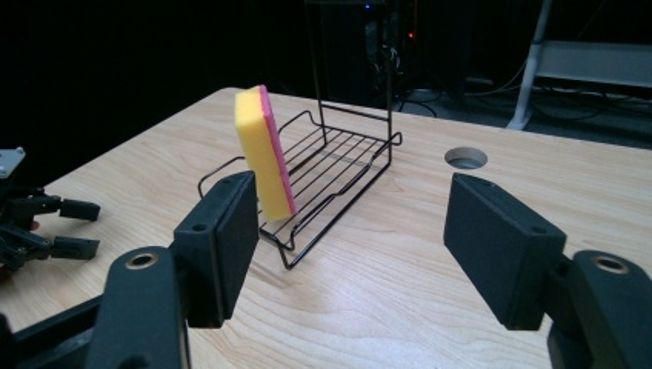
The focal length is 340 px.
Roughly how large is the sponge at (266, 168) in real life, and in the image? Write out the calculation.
Actual size ≈ 12.2 cm
Edges: (246, 90), (279, 218)
Apparent size = sqrt((279 - 246)^2 + (218 - 90)^2) = 132 px
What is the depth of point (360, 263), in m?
0.313
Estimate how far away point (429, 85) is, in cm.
204.7
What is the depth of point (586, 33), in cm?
148.3
